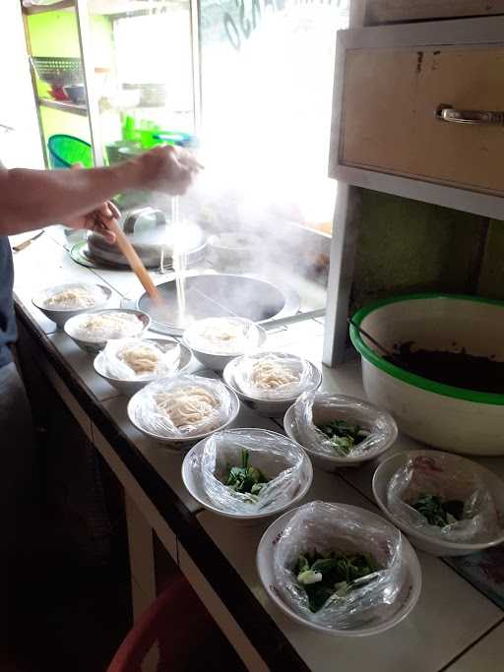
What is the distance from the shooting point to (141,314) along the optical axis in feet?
4.70

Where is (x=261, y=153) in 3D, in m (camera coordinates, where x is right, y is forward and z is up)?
(0.04, 2.35, 0.84)

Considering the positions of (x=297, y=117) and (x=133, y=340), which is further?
(x=297, y=117)

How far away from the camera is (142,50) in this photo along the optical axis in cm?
294

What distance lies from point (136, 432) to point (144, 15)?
2579mm

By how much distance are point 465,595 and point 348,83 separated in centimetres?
91

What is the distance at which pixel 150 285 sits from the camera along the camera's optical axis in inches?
62.6

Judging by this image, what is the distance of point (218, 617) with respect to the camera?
80 centimetres

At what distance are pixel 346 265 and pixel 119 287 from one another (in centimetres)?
89

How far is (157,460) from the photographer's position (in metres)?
0.97

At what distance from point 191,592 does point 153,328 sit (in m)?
0.68

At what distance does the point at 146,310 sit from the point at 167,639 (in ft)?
2.97

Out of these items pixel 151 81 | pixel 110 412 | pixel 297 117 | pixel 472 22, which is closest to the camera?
pixel 472 22

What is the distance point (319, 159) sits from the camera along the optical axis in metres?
2.12

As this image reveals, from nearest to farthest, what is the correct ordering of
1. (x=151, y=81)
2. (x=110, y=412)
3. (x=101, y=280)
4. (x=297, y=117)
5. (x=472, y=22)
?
(x=472, y=22) < (x=110, y=412) < (x=101, y=280) < (x=297, y=117) < (x=151, y=81)

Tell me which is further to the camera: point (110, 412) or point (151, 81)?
point (151, 81)

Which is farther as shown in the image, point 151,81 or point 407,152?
point 151,81

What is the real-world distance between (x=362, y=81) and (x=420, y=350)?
60 centimetres

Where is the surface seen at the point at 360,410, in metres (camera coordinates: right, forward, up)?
(0.21, 1.00, -0.15)

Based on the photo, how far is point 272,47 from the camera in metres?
2.12

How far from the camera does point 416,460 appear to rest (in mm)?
894

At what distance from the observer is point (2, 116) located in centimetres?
337

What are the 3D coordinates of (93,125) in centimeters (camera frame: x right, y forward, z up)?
(-81, 261, 107)
